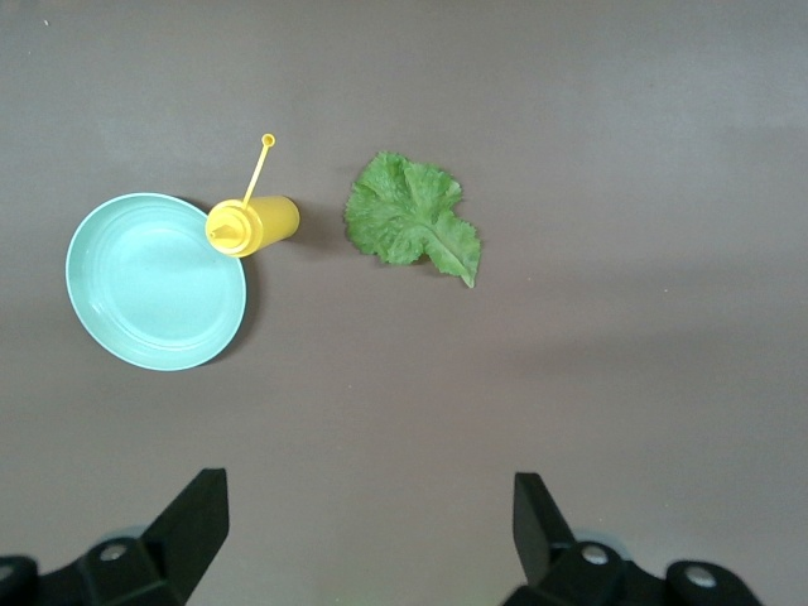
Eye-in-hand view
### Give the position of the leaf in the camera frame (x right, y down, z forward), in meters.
(-0.005, -0.092, 0.530)

